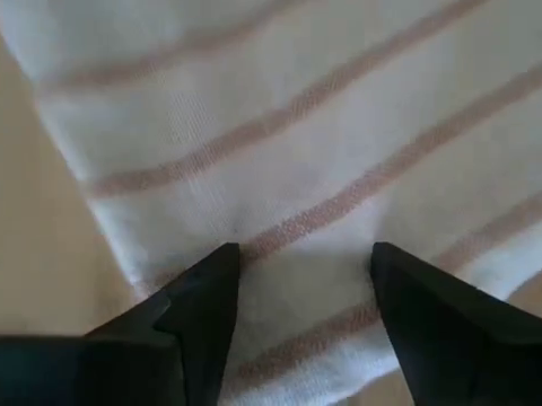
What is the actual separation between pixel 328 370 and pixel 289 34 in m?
0.109

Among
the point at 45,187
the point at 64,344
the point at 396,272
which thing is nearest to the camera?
the point at 64,344

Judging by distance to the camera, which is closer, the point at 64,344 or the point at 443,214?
the point at 64,344

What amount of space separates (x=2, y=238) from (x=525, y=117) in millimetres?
177

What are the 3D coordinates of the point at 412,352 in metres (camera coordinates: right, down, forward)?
(0.032, 0.034, 0.083)

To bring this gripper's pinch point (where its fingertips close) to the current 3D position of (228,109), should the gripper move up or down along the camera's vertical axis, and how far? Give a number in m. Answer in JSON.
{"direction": "up", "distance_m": 0.049}

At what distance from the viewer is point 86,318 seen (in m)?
0.111

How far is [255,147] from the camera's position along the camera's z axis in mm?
118

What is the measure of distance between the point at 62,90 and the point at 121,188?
0.040 meters

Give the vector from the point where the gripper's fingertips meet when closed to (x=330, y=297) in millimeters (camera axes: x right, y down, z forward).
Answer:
(7, 10, 2)

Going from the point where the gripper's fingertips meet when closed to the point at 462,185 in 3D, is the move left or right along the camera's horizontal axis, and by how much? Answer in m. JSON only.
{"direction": "right", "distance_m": 0.051}

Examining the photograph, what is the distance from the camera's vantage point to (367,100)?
122 mm

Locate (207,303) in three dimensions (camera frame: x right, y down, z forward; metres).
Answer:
(-0.012, 0.019, 0.070)

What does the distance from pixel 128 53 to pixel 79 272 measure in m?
0.073

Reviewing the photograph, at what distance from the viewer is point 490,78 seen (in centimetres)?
12.6

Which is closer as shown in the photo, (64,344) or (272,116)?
(64,344)

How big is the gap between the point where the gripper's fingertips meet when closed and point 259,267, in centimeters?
1.5

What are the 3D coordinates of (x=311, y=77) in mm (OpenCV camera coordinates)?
(13, -42, 122)

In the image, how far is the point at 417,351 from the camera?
0.267 feet

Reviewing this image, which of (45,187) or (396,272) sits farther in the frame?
(45,187)

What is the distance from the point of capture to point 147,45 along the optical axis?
4.81 inches

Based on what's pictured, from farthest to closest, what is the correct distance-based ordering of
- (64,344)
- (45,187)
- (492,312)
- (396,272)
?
(45,187) > (396,272) > (492,312) > (64,344)

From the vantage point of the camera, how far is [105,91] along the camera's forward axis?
0.120 m

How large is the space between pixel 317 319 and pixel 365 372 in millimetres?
21

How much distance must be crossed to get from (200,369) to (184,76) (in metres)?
0.092

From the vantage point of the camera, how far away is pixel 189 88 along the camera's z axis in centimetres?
12.0

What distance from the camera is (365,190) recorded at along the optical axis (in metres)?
0.117
